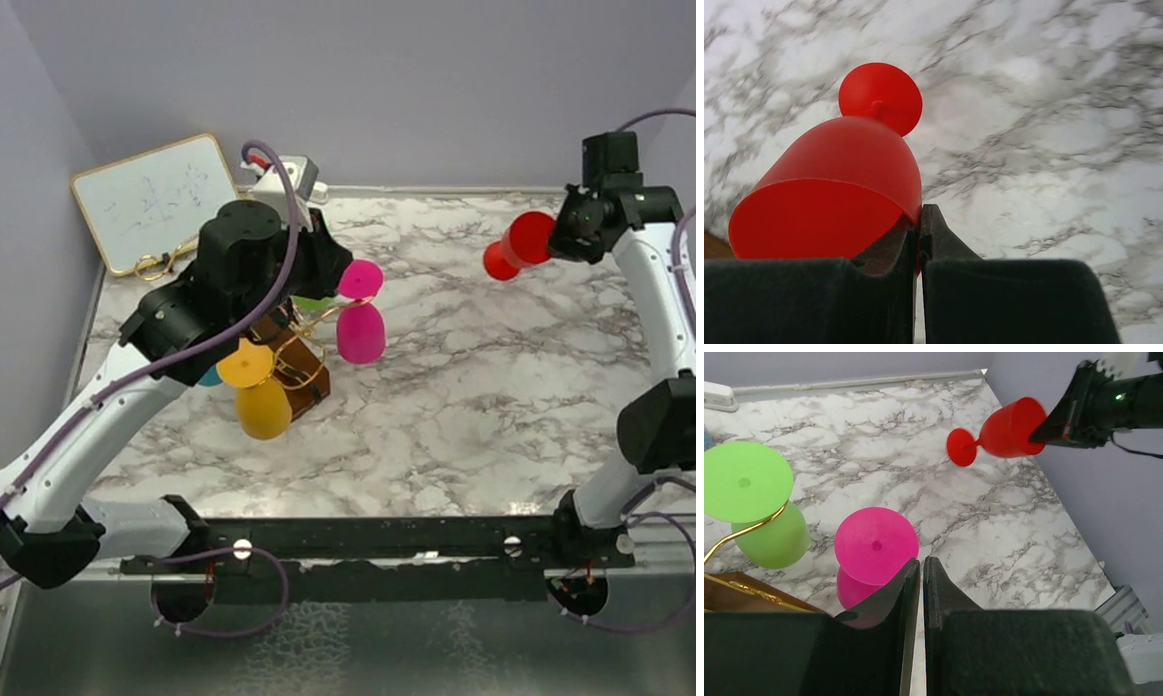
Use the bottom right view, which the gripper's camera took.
### Check which of point (1055, 531) and point (781, 422) is farther from the camera.
It would be point (1055, 531).

### Give the depth of point (854, 435) relative to the camera. Round it.
24in, roughly.

### Could you check if point (786, 423) is closer to the camera than 10in? Reply YES or NO.
NO

### Identify the one closer to the camera: point (966, 576) or point (786, 518).
That would be point (786, 518).

### Distance of point (705, 446) from the lens? Round it.
Around 19in.

